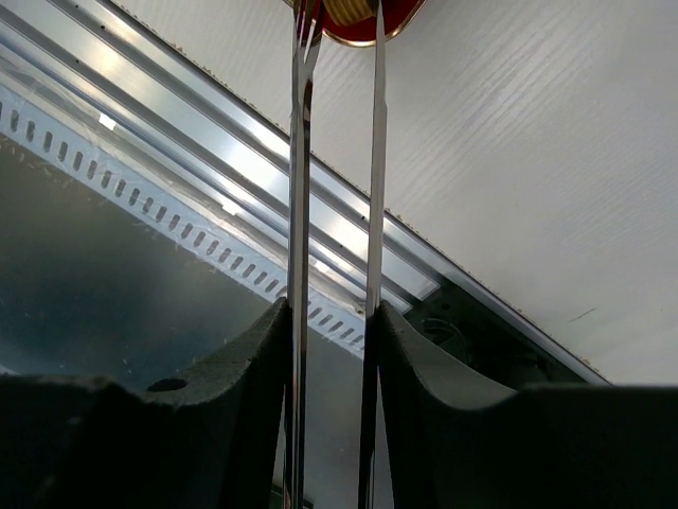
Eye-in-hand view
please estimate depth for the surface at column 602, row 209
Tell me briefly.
It's 251 mm away.
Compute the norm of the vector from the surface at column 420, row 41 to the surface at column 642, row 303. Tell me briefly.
About 237 mm, straight-line.
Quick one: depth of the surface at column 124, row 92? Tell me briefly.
It's roughly 255 mm from the lens.
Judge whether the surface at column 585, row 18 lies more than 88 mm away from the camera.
Yes
